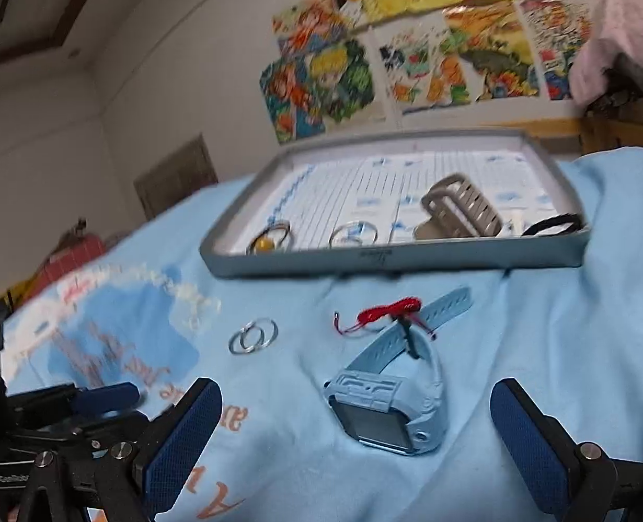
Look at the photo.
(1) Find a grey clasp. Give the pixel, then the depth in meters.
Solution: 460,208, 0.209 m
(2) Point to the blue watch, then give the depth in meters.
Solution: 392,397, 0.109 m
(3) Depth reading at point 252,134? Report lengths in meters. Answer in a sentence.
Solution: The z-distance from the camera to point 252,134 is 1.417 m.
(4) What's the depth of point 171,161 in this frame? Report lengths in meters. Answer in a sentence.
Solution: The depth of point 171,161 is 1.781 m.
